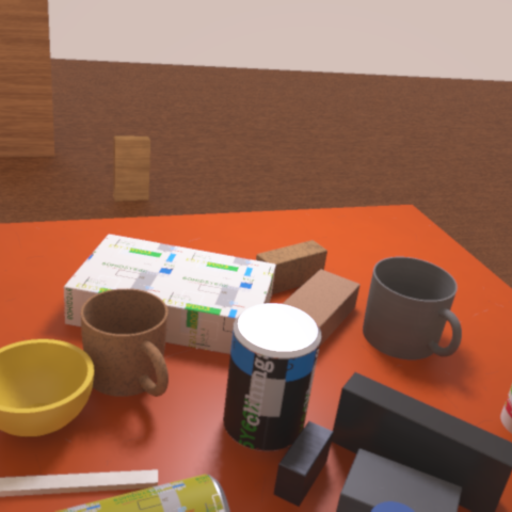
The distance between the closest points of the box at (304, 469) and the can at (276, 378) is 9 mm.
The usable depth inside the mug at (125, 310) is 67 mm.
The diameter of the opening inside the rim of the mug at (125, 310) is 72 mm.
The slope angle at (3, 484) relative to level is 1°.
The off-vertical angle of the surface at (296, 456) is 90°.
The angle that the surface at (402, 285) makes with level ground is 88°.
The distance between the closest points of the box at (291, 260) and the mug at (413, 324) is 91 mm.
